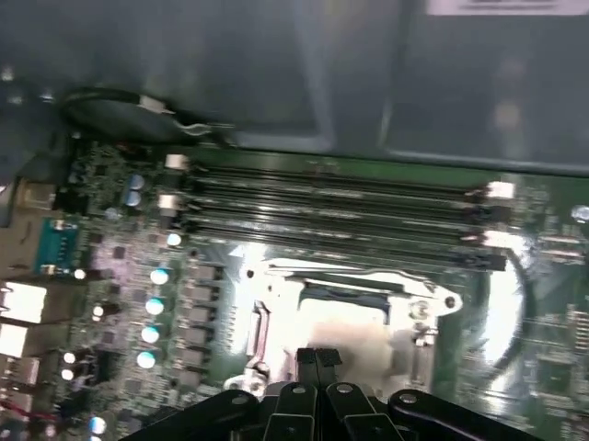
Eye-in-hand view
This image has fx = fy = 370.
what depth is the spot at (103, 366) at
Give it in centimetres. roughly 19.2 cm
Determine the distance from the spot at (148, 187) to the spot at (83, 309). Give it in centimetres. roughly 7.5 cm
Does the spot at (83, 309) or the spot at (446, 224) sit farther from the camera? the spot at (83, 309)
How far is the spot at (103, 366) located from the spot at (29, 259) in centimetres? roughly 6.8 cm
